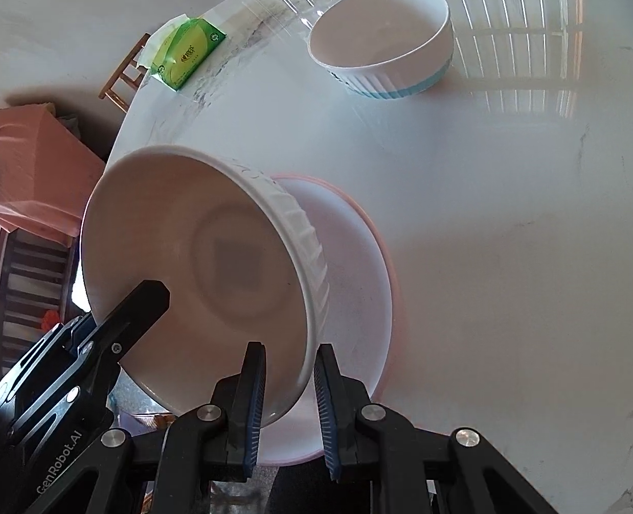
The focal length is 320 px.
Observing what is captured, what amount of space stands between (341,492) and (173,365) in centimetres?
28.4

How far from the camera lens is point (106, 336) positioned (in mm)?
115

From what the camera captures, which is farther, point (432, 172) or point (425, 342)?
point (432, 172)

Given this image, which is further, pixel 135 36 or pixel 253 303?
pixel 135 36

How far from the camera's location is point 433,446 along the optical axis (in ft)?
0.212

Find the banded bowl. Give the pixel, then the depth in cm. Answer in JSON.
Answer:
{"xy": [380, 42], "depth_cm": 23.2}

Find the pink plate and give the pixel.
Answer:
[360, 252]

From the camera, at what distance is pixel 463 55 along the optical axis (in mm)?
207

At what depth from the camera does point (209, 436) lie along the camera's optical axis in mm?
67

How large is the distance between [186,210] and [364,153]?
15.2 centimetres

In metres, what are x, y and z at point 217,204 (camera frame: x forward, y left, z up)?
(0.139, 0.046, 0.025)

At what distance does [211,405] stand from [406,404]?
0.470 ft

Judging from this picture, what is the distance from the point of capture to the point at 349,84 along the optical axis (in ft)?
0.684

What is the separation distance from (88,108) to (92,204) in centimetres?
236.2

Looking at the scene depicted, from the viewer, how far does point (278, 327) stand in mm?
146

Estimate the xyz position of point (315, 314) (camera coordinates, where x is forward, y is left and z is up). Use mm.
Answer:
(94, 0, -17)

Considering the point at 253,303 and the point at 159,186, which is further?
the point at 253,303

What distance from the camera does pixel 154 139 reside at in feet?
1.509

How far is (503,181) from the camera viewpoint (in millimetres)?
177
